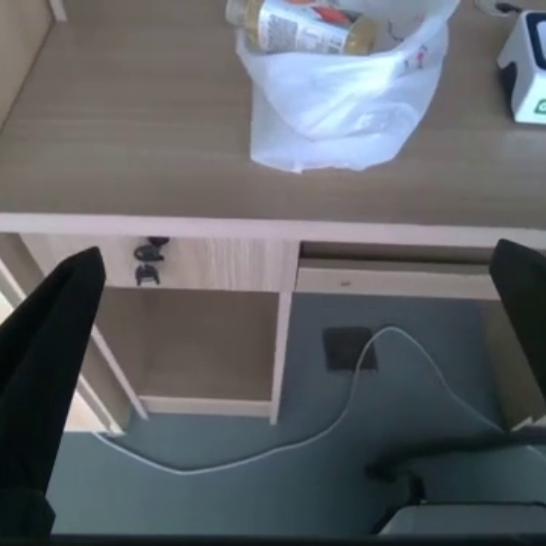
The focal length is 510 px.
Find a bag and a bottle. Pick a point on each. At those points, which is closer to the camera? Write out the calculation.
Bag: pixel (342, 105), depth: about 40.1 cm
Bottle: pixel (290, 25), depth: about 53.7 cm
Comparison: 40.1 < 53.7
Closer: bag
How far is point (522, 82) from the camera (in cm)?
50.5
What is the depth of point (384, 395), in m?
1.07
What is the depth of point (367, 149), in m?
0.41
